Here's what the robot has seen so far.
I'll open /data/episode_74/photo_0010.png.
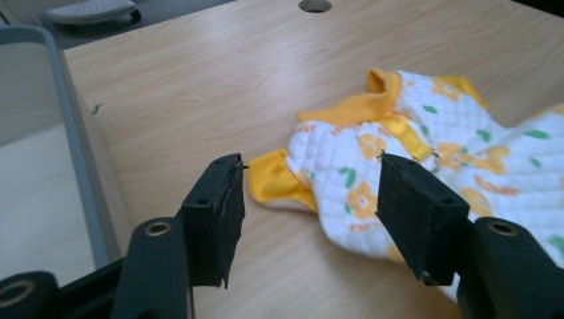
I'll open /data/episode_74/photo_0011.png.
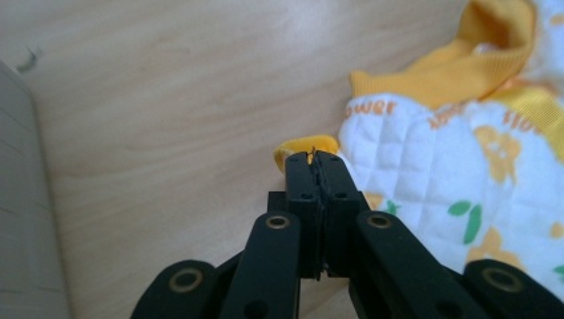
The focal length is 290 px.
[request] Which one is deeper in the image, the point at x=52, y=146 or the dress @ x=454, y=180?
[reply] The point at x=52, y=146
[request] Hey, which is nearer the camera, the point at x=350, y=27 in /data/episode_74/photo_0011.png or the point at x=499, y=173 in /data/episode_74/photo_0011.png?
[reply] The point at x=499, y=173 in /data/episode_74/photo_0011.png
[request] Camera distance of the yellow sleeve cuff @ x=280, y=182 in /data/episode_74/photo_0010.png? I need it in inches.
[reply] Around 8.4 in
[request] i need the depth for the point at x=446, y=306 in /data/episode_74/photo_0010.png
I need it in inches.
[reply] Around 6.7 in
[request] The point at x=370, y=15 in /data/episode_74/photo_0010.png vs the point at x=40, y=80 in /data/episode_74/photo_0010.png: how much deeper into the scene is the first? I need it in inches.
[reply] Around 6.6 in
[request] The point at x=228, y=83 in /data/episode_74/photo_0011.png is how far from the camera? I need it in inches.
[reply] Around 6.6 in
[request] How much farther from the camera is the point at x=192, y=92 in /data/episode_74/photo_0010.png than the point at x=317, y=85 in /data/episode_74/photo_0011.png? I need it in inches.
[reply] 5.2 in
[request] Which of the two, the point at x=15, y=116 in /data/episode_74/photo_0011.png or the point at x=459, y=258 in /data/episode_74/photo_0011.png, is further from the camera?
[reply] The point at x=15, y=116 in /data/episode_74/photo_0011.png
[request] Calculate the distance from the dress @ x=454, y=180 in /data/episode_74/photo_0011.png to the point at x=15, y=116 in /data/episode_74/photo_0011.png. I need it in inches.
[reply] Around 7.6 in
